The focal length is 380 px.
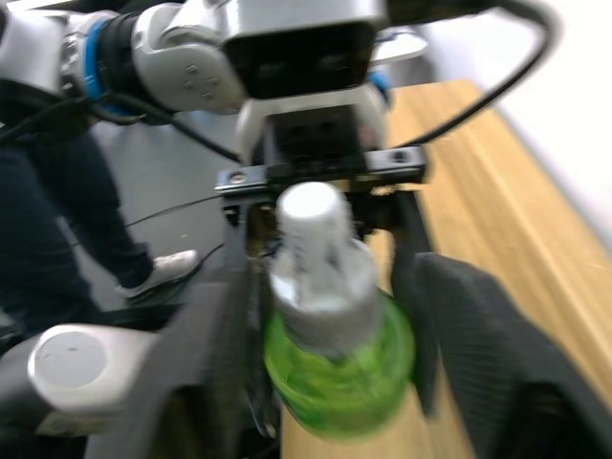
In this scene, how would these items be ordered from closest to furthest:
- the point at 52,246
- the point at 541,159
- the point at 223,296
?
the point at 223,296 → the point at 541,159 → the point at 52,246

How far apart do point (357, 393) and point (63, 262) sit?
31.66 inches

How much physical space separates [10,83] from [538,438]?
30.3cm

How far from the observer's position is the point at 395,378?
0.102 m

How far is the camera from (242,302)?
0.080 m

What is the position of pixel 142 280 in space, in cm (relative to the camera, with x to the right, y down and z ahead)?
(-48.7, 15.5, 109.6)

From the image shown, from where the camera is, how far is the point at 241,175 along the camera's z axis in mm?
142

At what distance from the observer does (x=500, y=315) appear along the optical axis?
0.221ft

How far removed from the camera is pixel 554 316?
287 millimetres

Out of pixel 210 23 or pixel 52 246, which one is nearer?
pixel 210 23

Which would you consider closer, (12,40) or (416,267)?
(416,267)

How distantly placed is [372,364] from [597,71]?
0.466 meters

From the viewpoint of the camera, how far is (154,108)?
24.5 cm

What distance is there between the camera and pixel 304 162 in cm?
14.3

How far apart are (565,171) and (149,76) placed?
421mm

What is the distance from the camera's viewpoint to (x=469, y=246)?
346 millimetres

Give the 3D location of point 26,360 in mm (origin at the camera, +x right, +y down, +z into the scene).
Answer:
(-226, 106, 296)

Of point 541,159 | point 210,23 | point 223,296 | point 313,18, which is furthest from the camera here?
point 541,159

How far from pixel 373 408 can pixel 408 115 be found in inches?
19.15

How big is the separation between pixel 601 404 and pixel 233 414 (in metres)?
0.061

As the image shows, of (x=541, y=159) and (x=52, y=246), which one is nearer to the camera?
(x=541, y=159)

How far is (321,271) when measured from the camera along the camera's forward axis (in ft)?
0.297

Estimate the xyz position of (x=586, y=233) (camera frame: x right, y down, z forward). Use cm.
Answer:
(25.9, 0.5, 33.8)
